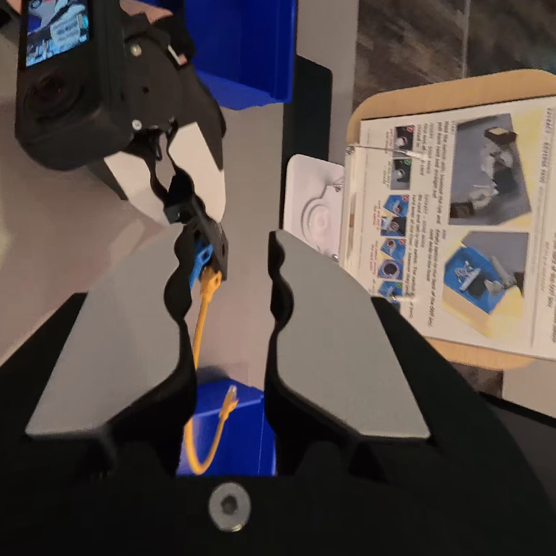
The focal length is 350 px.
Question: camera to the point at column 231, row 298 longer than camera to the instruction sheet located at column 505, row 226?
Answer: Yes.

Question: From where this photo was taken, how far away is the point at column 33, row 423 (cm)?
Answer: 5.8 cm.

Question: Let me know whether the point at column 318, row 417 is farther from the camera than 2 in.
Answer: Yes.

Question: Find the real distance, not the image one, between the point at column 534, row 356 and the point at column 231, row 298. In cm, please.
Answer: 38.2 cm.

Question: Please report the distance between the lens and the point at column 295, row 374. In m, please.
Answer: 0.074 m.

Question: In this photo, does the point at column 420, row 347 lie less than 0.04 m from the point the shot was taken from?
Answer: No.

